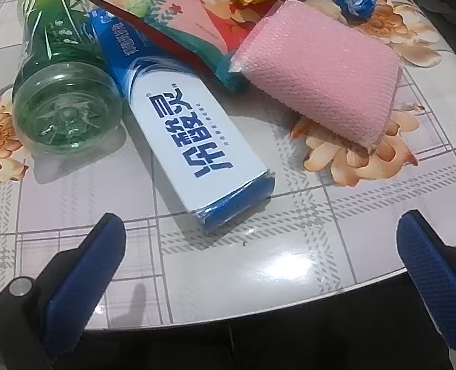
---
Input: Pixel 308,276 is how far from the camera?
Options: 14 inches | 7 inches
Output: 7 inches
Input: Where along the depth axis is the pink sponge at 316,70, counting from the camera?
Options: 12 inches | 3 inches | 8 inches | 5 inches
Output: 8 inches
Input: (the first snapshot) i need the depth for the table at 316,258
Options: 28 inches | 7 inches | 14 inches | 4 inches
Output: 7 inches
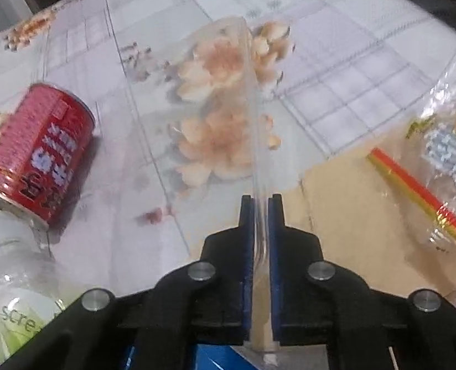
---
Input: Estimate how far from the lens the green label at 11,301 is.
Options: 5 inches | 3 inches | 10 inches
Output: 5 inches
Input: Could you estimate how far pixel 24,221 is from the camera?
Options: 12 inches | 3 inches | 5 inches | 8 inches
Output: 8 inches
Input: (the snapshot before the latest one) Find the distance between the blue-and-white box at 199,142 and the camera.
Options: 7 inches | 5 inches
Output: 7 inches
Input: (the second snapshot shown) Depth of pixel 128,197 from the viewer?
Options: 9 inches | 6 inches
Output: 9 inches
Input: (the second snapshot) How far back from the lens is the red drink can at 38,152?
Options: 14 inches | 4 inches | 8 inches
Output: 8 inches
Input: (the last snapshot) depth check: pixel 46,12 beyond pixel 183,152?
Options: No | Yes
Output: Yes
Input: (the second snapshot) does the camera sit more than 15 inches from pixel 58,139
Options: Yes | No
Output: No
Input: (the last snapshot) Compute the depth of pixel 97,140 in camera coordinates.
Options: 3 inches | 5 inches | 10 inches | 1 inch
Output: 10 inches
